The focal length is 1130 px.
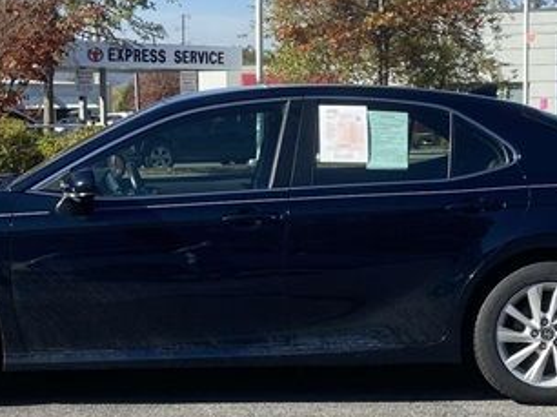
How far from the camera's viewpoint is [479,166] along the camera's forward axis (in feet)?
19.2

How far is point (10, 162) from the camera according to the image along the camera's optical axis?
58.6ft

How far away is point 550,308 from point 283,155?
1566 millimetres

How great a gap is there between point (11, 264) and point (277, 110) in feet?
5.10

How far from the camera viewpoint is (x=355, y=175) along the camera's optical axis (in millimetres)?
5785

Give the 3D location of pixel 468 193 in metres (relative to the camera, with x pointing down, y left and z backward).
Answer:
(-0.07, -0.96, -5.77)

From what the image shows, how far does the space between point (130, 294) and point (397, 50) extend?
2441 cm

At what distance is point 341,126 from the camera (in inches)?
230

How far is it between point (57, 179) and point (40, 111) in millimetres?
33649

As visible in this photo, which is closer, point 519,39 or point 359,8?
point 359,8

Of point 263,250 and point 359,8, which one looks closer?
point 263,250

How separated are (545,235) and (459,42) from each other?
2475 centimetres

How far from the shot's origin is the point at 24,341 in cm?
559

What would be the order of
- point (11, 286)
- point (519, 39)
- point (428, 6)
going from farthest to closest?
point (519, 39)
point (428, 6)
point (11, 286)

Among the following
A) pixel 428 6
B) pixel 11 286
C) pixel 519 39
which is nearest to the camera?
pixel 11 286

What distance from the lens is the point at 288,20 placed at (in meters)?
30.6

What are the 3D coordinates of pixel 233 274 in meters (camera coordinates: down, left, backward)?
(0.33, 0.22, -5.61)

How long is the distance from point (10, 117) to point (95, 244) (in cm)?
1598

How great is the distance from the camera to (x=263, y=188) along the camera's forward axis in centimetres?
571

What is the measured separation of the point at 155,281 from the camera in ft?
18.3

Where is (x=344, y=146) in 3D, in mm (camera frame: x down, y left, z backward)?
(-317, -340, -5821)

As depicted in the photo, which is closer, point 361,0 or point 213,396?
point 213,396

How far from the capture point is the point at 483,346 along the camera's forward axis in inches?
227
